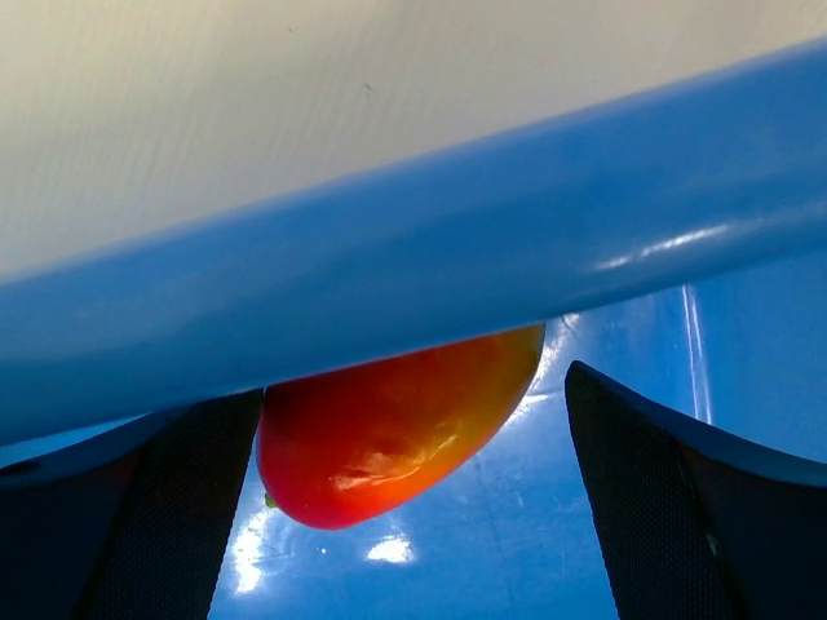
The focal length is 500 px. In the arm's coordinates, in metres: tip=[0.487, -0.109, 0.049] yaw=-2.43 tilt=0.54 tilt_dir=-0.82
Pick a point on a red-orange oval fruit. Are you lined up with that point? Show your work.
Red-orange oval fruit: pixel (387, 433)
Going straight down, the gripper lands at: (407, 367)
Error right in the image: about -0.004 m
Error up in the image: about -0.007 m
Image right, in the arm's axes = (cos(yaw), sin(yaw)) = (cos(-2.43), sin(-2.43)) = (-0.757, -0.653)
Image up, in the arm's axes = (-sin(yaw), cos(yaw)) = (0.653, -0.757)
Move = error right * image right + error up * image up = -0.004 * (-0.757, -0.653) + (-0.007) * (0.653, -0.757) = (-0.002, 0.008) m
Goal = tip + move = (0.487, -0.109) + (-0.002, 0.008) = (0.485, -0.101) m
Distance to move = sqrt((-0.002)^2 + 0.008^2) = 0.008 m
Lined up (within 0.02 m)? 0.008 < 0.02, so yes
